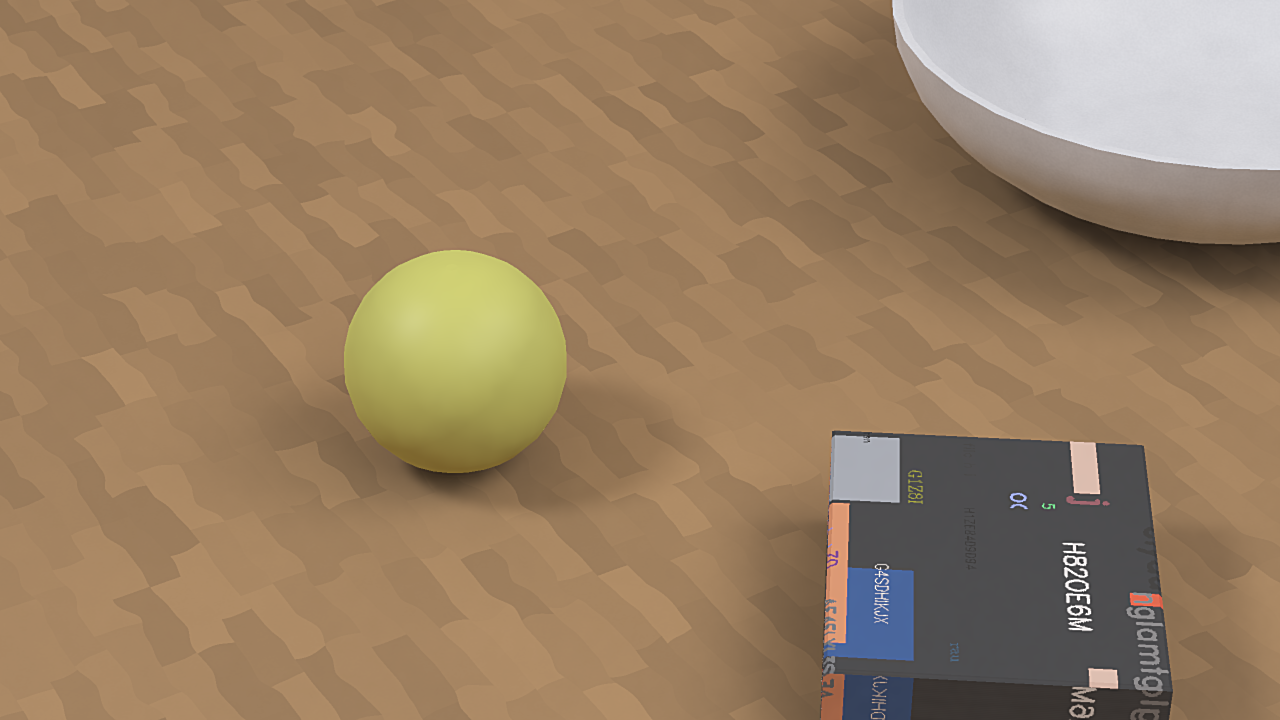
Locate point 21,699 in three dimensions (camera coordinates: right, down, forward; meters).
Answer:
(-0.143, 0.079, 0.661)

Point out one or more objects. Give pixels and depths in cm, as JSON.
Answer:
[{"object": "box", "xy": [991, 581], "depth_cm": 65.3}]

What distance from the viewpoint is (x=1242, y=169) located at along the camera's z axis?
76.3 cm

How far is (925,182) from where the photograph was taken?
2.814ft

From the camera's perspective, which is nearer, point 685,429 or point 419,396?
point 419,396

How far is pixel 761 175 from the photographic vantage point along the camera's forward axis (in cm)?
86.1

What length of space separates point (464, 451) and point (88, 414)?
0.113 metres

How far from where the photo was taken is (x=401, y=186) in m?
0.855

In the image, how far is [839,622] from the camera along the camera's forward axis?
0.641 meters

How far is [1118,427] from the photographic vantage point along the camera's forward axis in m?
0.753

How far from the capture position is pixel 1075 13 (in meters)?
0.912

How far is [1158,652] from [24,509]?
28.6 centimetres

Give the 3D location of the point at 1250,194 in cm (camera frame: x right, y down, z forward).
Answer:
(16.4, -4.5, 76.9)

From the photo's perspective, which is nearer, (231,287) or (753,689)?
(753,689)

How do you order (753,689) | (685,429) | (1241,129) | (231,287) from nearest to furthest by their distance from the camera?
(753,689), (685,429), (231,287), (1241,129)

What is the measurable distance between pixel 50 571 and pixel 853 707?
20.5 cm

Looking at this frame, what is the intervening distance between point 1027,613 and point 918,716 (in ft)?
0.117

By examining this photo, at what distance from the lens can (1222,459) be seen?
74.1 cm
